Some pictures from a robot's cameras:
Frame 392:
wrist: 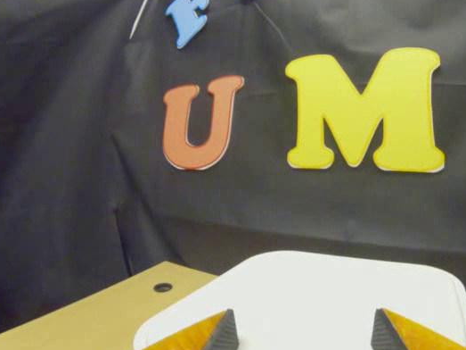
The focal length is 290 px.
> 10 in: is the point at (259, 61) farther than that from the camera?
Yes
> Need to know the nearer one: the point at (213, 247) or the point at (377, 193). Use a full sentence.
The point at (213, 247) and the point at (377, 193) differ in depth, and the closer of them is the point at (377, 193).
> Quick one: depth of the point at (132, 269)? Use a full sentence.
In camera coordinates, the point at (132, 269) has a depth of 44.3 in.
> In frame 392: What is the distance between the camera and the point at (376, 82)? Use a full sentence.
The distance between the lens and the point at (376, 82) is 20.2 in.
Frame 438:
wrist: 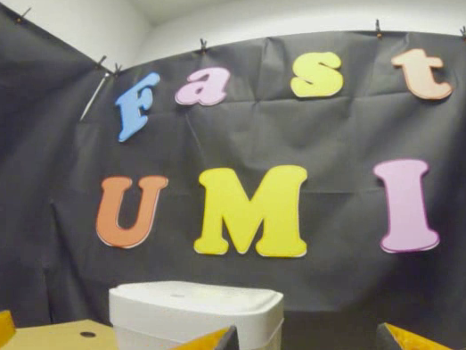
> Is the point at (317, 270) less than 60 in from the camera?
Yes
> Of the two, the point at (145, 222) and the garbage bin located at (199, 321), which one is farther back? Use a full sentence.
From the camera's viewpoint, the farther of the point at (145, 222) and the garbage bin located at (199, 321) is the point at (145, 222).
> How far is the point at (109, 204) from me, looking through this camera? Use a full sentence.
In camera coordinates, the point at (109, 204) has a depth of 41.4 in.
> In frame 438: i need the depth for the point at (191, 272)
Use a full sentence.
Along the camera's viewing axis, the point at (191, 272) is 32.8 in out.
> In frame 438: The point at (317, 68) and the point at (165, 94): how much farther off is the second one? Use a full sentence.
How much farther the point at (165, 94) is than the point at (317, 68) from the camera: 9.3 in.
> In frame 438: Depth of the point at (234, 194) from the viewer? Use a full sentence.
Seen from the camera, the point at (234, 194) lies at a depth of 34.5 in.
